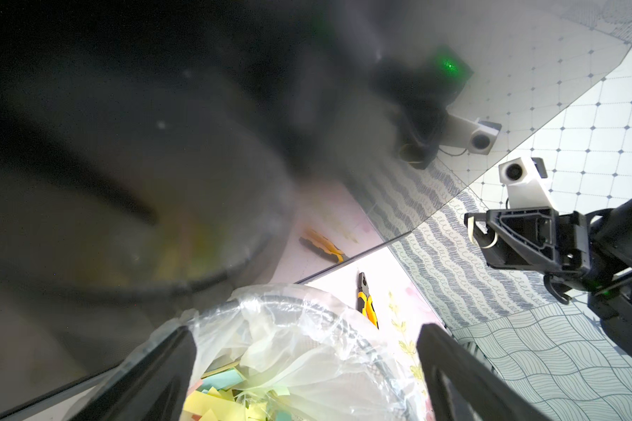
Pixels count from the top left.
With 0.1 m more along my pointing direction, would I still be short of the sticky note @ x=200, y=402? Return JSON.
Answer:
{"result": false}
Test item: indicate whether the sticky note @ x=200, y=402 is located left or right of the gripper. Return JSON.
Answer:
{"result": "left"}
